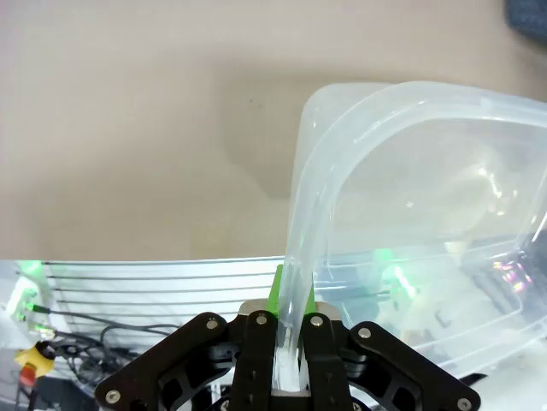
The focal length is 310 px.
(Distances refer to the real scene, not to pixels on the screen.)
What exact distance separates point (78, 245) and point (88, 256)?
0.017 meters

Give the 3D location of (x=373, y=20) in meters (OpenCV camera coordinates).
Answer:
(0.086, -0.162, 0.223)

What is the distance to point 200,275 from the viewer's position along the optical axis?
495mm

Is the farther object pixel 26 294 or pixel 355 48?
pixel 26 294

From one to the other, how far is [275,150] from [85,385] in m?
0.699

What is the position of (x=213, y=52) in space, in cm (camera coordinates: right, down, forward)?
(-4.7, -12.2, 21.8)

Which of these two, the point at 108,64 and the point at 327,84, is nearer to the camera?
the point at 108,64

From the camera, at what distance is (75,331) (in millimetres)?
481

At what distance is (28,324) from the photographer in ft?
1.321

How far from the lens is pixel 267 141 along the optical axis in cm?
26.4

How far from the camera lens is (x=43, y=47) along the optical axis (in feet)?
0.592

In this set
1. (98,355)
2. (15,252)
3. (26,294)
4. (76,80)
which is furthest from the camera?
(98,355)

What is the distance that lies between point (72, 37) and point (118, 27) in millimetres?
42

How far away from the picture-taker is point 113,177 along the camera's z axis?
0.252 metres

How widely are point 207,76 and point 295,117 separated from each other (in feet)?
0.269

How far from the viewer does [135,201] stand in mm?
267

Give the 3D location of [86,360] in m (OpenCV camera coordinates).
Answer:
(-0.393, 0.316, 0.516)

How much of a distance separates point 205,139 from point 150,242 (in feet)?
0.388

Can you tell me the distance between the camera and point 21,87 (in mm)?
191

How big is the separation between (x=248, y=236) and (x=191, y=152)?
4.01 inches

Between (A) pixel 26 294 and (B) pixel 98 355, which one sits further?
(B) pixel 98 355

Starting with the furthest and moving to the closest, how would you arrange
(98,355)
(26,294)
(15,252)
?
(98,355)
(26,294)
(15,252)

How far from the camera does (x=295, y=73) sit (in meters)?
0.238
